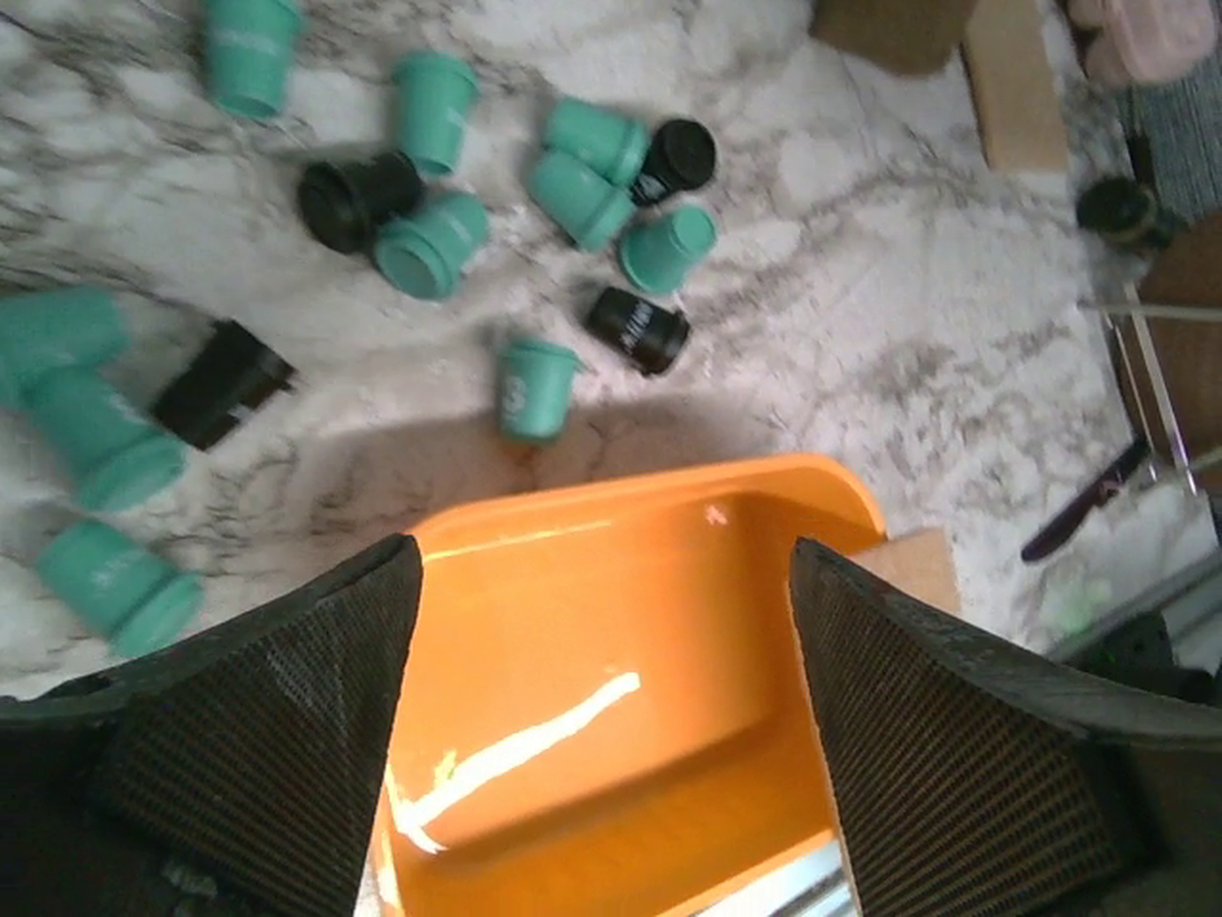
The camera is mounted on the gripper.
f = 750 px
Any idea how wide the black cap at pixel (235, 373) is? It measures about 24 mm.
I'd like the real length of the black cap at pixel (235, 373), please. I make the black cap at pixel (235, 373) about 42 mm.
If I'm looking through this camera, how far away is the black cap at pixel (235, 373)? I'd estimate 253 mm.
